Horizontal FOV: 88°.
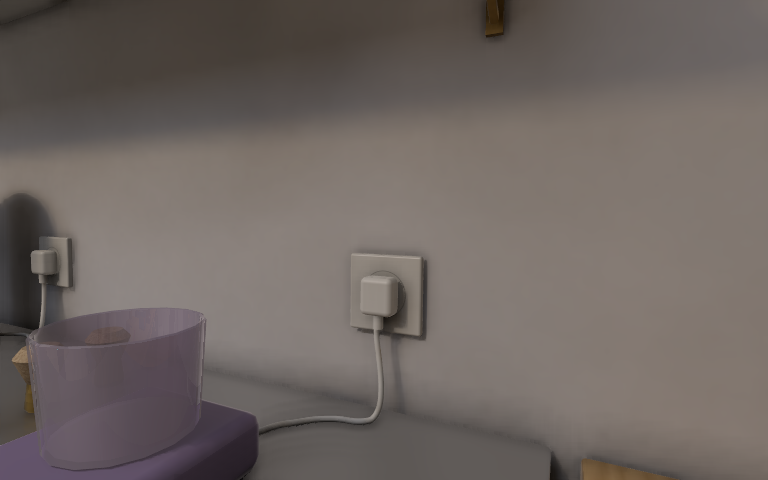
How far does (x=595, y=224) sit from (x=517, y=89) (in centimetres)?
14.3

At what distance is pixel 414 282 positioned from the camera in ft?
1.36

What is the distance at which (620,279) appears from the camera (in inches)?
13.64

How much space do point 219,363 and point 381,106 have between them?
0.40 meters

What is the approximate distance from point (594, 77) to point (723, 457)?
1.086ft

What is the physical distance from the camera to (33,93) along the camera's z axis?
700mm

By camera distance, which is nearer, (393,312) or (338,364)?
(393,312)

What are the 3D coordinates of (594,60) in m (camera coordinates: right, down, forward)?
(0.183, -0.156, 0.347)

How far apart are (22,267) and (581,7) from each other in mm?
963

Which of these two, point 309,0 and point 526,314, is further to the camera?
point 309,0

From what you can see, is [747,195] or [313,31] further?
[313,31]

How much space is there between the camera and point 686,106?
32.2 cm

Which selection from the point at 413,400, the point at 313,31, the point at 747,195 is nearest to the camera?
the point at 747,195

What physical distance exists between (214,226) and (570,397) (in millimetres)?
465

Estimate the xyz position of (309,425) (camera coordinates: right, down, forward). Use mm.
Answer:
(-76, 189, 406)

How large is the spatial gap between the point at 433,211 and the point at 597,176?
152 mm

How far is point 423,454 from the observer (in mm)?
359

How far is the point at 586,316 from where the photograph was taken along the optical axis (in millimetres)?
359

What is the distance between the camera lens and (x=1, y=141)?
0.75m

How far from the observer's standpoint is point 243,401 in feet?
1.50

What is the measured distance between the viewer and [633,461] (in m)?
0.35

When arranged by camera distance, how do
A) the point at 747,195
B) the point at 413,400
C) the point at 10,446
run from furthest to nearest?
the point at 413,400
the point at 747,195
the point at 10,446

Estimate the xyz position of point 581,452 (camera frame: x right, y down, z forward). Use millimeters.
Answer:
(181, 194, 365)
